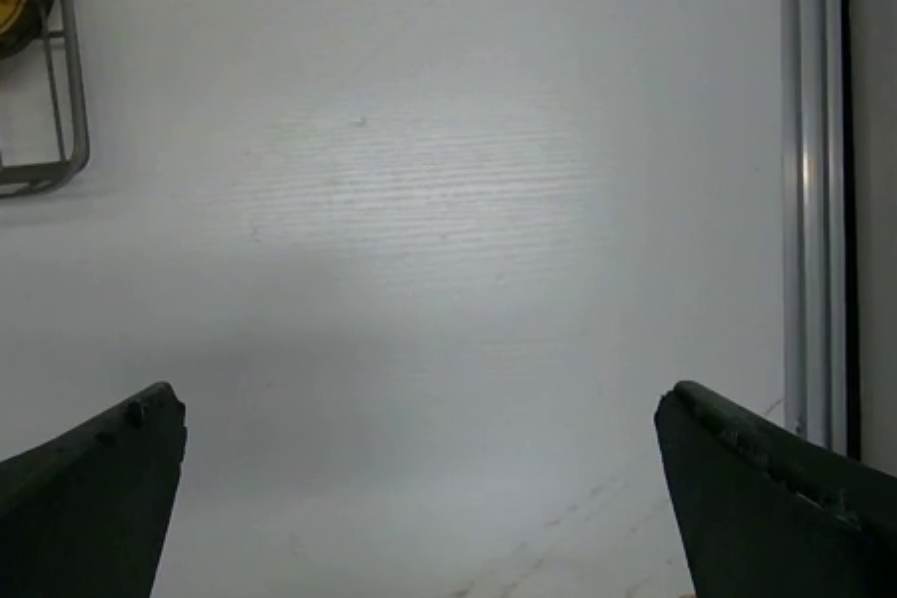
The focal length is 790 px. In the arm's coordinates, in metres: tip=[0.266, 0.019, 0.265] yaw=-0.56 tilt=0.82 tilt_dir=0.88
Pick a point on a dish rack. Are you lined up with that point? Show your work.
Dish rack: at (4, 132)
Where the gripper would land if it went straight down: (352, 305)
Offset right in the image ≈ -0.173 m
Offset up in the image ≈ 0.091 m
Image right, in the arm's axes = (cos(yaw), sin(yaw)) = (cos(-0.56), sin(-0.56)) = (0.847, -0.531)
Image up, in the arm's axes = (-sin(yaw), cos(yaw)) = (0.531, 0.847)
Move = offset right × image right + offset up × image up = -0.173 × (0.847, -0.531) + 0.091 × (0.531, 0.847) = (-0.098, 0.169) m
Target = tip + move = (0.266, 0.019) + (-0.098, 0.169) = (0.168, 0.188) m
Distance to move = √((-0.098)² + 0.169²) = 0.195 m
Lined up (within 0.02 m)? 0.195 ≥ 0.02, so no
